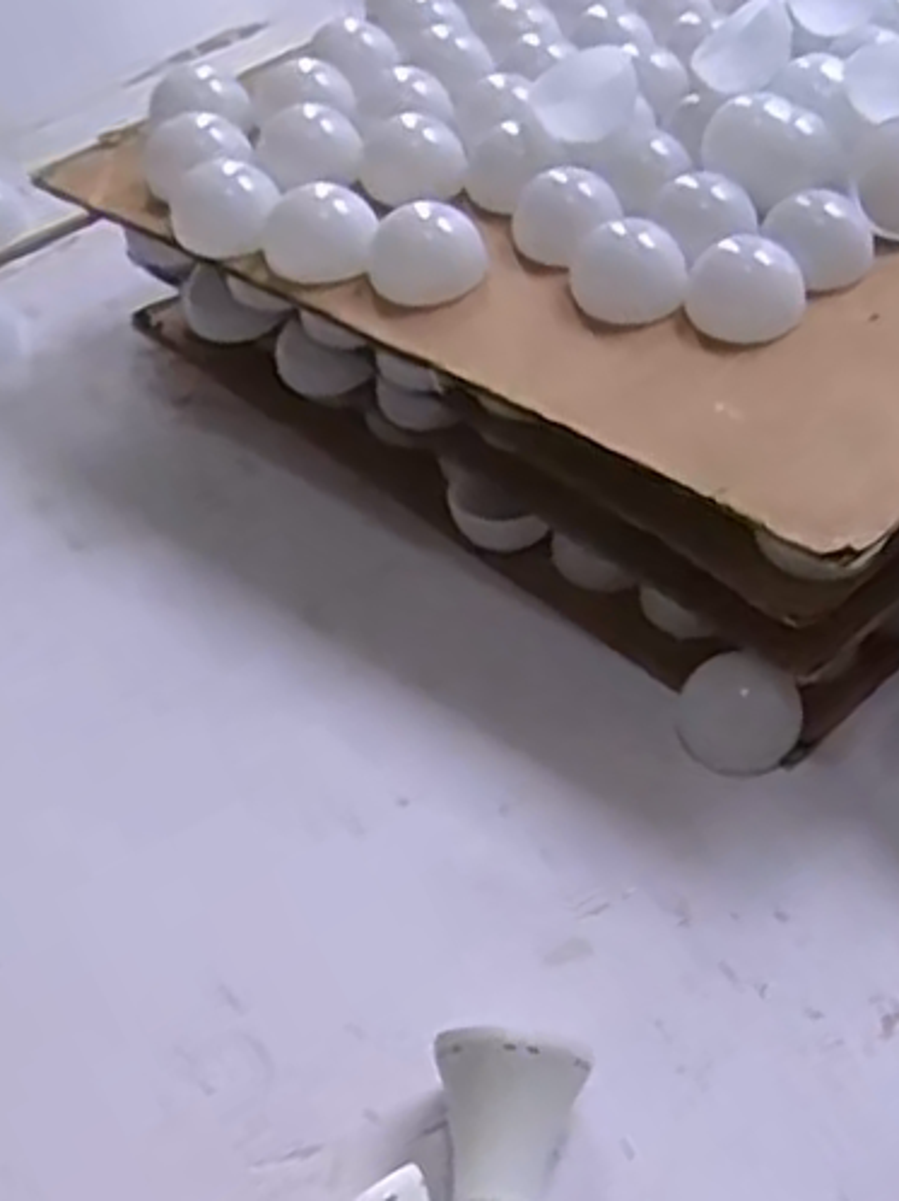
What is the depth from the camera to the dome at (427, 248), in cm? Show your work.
Edges: (368, 255), (488, 255)
Actual span parallel to the image plane ≈ 6.8 cm
Apparent span = 488 − 368 = 120 px
Focal length ≈ 1430 px
Depth = focal length × actual span / apparent span = 1430 × 6.8 / 120 = 81.0 cm
